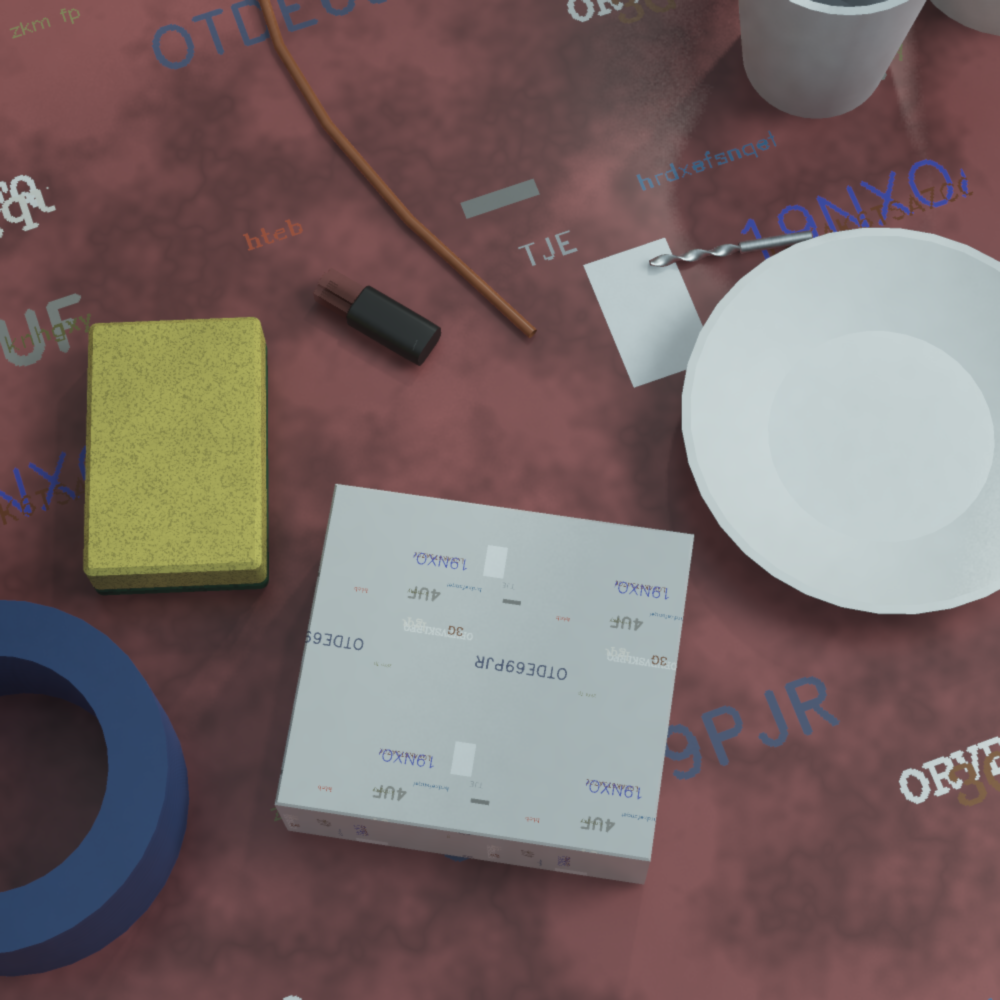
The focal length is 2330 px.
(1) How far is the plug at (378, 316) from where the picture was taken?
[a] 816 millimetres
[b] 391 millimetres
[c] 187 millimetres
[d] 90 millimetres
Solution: [a] 816 millimetres
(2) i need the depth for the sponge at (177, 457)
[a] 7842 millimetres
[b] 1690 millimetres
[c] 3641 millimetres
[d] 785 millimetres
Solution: [d] 785 millimetres
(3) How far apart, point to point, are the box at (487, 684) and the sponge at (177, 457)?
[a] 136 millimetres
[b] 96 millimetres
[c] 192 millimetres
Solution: [a] 136 millimetres
